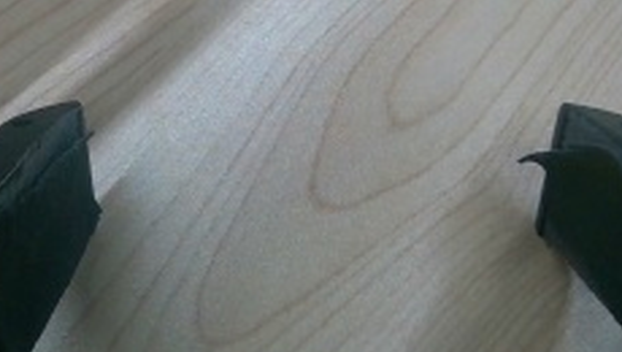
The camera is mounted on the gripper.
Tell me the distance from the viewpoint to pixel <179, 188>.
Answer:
Roughly 4.2in.
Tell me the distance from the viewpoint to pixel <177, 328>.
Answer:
Roughly 3.8in.
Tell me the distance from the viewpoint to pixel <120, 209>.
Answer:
Roughly 4.1in.
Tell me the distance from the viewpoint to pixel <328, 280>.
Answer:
Roughly 4.0in.
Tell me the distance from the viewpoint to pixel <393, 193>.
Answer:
Roughly 4.2in.
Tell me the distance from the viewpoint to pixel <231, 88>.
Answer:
Roughly 4.5in.
